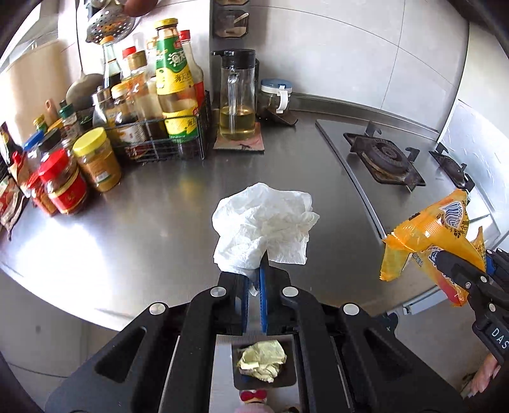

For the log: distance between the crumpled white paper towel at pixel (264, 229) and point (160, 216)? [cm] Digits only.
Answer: 21.8
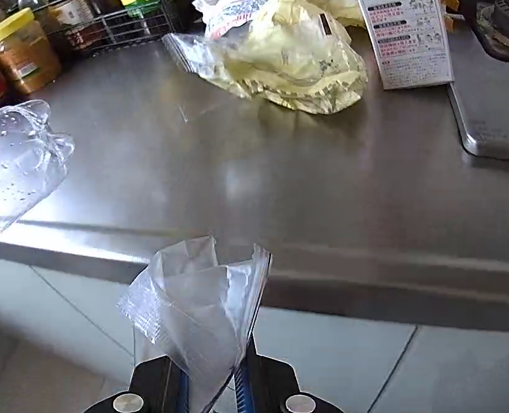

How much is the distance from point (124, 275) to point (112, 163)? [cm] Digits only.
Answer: 9.8
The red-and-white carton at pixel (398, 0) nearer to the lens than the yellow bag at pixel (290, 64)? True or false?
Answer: true
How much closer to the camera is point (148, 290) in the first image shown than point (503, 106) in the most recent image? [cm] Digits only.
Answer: 3.5
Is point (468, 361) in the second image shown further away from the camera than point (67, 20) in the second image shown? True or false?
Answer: false
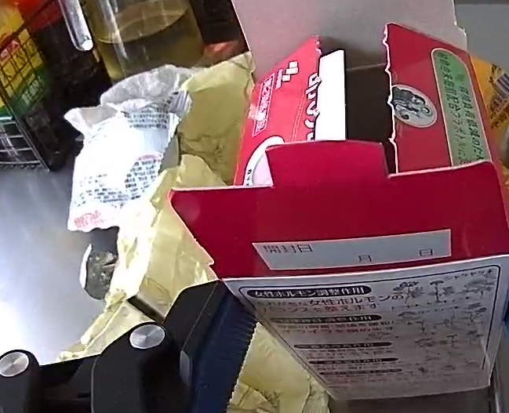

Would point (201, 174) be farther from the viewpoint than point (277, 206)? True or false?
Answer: true
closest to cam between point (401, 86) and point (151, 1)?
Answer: point (401, 86)
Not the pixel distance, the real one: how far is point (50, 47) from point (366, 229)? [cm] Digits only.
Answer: 33.1
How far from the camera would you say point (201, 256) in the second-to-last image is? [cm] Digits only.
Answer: 11.7
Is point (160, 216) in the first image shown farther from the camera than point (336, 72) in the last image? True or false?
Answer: true
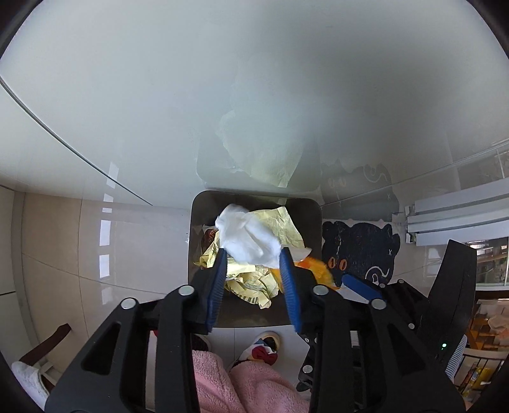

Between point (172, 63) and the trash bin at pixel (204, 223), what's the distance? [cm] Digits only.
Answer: 21.3
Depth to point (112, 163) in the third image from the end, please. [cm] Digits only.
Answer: 28.0
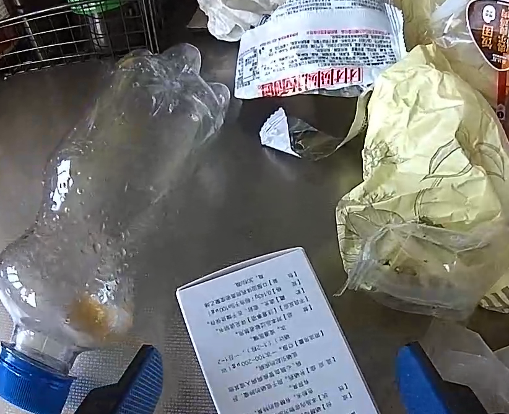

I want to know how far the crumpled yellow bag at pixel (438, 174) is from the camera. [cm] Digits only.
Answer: 14.0
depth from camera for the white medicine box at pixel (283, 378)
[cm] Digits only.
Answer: 10.1
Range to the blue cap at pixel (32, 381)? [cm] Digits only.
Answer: 10.1
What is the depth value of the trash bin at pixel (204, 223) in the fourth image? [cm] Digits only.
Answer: 25.6
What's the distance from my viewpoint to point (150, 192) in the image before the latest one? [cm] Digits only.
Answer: 32.8
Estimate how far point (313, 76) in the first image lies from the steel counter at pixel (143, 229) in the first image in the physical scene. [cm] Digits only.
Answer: 59.8
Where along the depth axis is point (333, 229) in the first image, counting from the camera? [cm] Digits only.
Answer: 26.8
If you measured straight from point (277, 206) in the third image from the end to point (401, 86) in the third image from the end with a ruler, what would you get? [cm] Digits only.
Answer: 3.5
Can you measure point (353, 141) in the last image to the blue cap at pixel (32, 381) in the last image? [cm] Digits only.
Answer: 19.3
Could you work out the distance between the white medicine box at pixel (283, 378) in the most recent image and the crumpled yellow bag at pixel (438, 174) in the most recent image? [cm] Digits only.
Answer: 9.9
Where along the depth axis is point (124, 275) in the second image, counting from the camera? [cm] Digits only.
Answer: 22.7
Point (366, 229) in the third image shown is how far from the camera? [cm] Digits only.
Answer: 7.8
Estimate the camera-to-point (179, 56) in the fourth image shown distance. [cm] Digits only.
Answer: 6.1
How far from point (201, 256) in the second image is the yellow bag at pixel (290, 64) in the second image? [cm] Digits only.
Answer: 18.9
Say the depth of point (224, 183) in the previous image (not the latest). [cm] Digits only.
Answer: 25.6
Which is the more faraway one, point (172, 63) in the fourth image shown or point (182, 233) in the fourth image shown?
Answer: point (182, 233) in the fourth image shown
